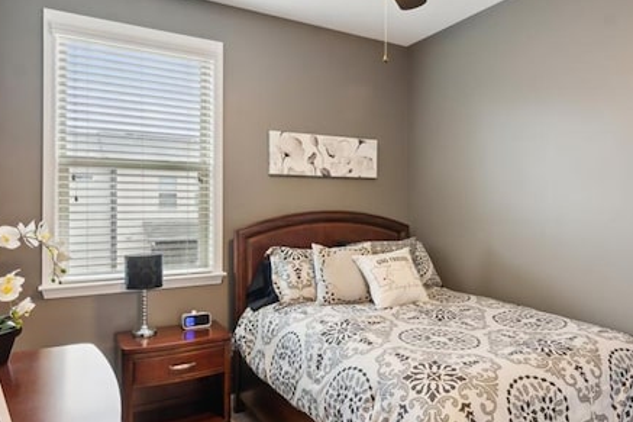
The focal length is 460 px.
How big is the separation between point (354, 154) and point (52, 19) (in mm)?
2195

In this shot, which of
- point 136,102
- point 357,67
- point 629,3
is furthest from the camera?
point 357,67

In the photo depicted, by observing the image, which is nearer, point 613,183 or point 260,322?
point 613,183

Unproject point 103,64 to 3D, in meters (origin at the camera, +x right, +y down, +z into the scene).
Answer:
(-1.31, -0.91, 2.92)

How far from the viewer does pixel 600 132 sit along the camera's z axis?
248 cm

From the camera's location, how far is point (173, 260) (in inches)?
124

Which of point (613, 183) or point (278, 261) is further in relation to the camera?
point (278, 261)

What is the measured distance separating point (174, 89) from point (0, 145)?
1027 mm

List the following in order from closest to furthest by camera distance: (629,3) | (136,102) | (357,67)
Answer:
(629,3)
(136,102)
(357,67)

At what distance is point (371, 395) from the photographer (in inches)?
69.4

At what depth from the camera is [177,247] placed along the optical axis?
3.15 m

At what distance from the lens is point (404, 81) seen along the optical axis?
404cm

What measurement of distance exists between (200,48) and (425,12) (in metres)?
1.63

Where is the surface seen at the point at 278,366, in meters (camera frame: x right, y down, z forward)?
(-0.19, 0.83, 2.49)

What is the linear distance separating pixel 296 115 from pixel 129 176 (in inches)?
49.8

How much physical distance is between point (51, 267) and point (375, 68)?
2800 millimetres

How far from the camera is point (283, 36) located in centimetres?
346

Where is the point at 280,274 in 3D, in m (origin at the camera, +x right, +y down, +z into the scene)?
(-0.23, 0.41, 3.01)

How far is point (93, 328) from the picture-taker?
9.49 feet

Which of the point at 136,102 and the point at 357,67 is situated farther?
the point at 357,67

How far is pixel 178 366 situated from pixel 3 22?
84.7 inches

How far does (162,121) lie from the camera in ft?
10.1

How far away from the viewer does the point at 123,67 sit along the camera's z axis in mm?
2973
